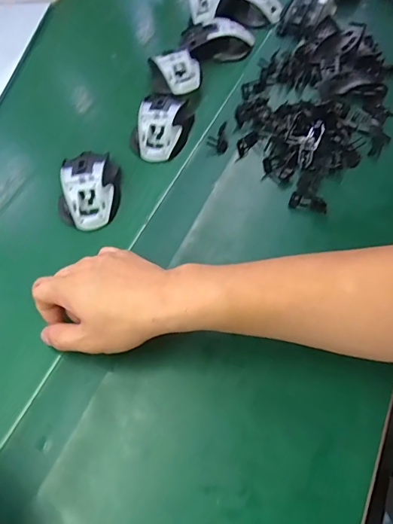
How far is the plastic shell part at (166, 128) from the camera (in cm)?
56.8
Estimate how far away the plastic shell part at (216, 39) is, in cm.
65.9
